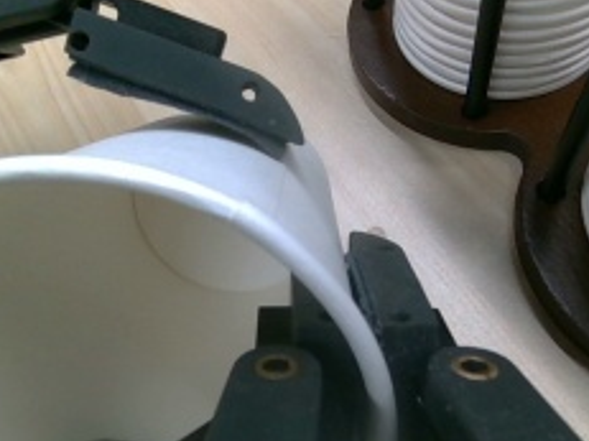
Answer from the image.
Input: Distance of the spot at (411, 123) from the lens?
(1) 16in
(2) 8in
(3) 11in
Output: (2) 8in
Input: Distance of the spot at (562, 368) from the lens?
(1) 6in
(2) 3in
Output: (1) 6in
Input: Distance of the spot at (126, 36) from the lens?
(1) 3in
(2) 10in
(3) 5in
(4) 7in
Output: (1) 3in
